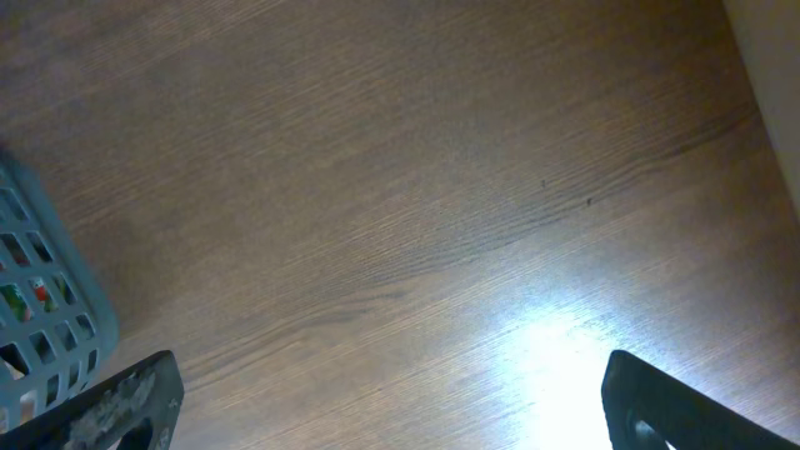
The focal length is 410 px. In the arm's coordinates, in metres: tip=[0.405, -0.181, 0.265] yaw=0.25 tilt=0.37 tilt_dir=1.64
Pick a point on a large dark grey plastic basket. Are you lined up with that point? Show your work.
Large dark grey plastic basket: pixel (79, 329)
Spot straight below the gripper: (376, 243)
Error right in the image ≈ -0.227 m
Error up in the image ≈ -0.060 m
Image right, in the arm's axes = (cos(yaw), sin(yaw)) = (cos(0.25), sin(0.25)) = (0.969, 0.247)
Image up, in the arm's axes = (-sin(yaw), cos(yaw)) = (-0.247, 0.969)
Move = error right · image right + error up · image up = -0.227 · (0.969, 0.247) + (-0.060) · (-0.247, 0.969) = (-0.205, -0.114) m
New position = tip + move = (0.405, -0.181) + (-0.205, -0.114) = (0.200, -0.295) m
Distance to move = √((-0.205)² + (-0.114)²) = 0.235 m
Lined up (within 0.02 m)? 0.235 ≥ 0.02, so no
